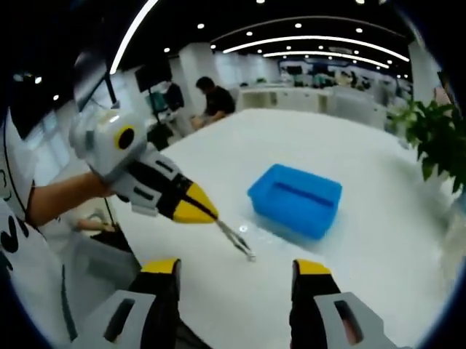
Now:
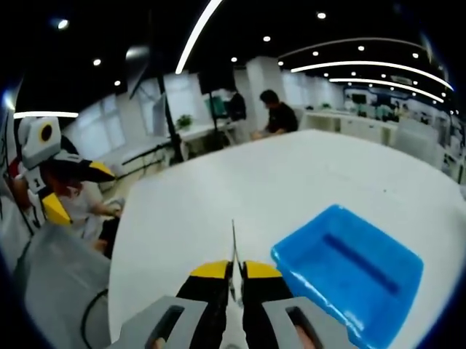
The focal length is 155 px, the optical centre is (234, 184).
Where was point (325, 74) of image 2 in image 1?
[259, 51]
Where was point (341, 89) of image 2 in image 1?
[276, 63]
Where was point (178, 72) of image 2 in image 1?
[112, 72]
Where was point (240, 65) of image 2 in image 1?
[173, 54]
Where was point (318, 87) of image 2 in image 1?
[252, 64]
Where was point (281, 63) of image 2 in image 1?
[213, 46]
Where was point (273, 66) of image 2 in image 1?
[206, 50]
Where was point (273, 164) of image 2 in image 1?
[225, 146]
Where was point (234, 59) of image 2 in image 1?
[166, 49]
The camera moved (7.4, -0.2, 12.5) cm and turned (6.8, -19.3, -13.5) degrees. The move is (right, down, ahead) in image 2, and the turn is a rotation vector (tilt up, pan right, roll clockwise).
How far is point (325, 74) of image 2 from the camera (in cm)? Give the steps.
In image 1: (259, 51)
Lens distortion: too large to triangulate
Depth by eye ~ 386.5 cm
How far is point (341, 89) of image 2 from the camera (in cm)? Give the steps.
In image 1: (276, 63)
Lens distortion: too large to triangulate
Depth by eye ~ 414.8 cm
